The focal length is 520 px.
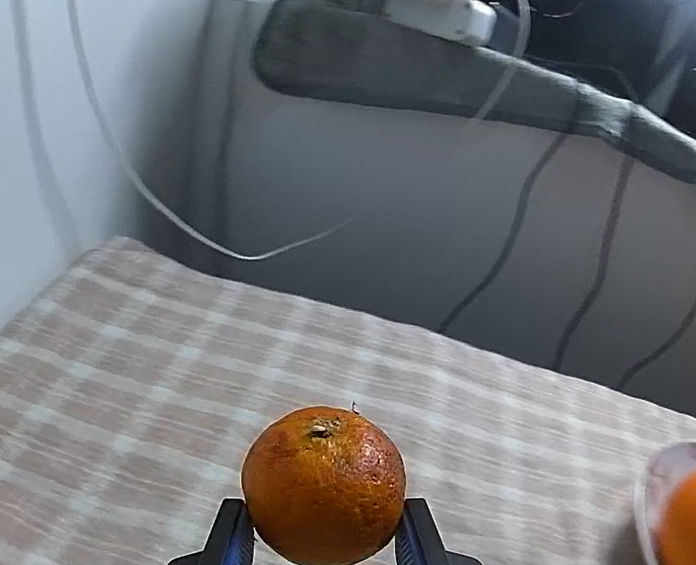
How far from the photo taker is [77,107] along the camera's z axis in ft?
0.945

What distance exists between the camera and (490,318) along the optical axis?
49.6 centimetres

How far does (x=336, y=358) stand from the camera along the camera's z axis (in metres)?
0.311

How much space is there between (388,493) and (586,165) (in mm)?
400

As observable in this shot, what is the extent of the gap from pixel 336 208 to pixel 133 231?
0.609ft

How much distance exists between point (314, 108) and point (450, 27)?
5.50 inches

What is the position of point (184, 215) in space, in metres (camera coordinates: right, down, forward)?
(-0.167, -0.073, 0.517)

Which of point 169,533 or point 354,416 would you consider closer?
point 354,416

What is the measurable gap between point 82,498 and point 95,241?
22.5cm

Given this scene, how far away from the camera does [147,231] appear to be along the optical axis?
44.4 cm

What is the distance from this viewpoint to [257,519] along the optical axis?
4.04 inches

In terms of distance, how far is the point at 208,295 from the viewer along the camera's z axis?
0.336 meters

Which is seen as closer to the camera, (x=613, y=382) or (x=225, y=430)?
(x=225, y=430)

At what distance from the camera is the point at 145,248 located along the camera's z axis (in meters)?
0.362

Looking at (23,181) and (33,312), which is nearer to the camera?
(23,181)

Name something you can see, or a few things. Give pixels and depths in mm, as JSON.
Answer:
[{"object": "grey padded ledge", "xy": [419, 66], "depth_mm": 412}, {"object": "small round orange mandarin", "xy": [325, 485], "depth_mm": 99}]

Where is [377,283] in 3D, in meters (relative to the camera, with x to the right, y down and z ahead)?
(0.028, 0.001, 0.509)

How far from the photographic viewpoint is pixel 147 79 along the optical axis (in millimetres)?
361
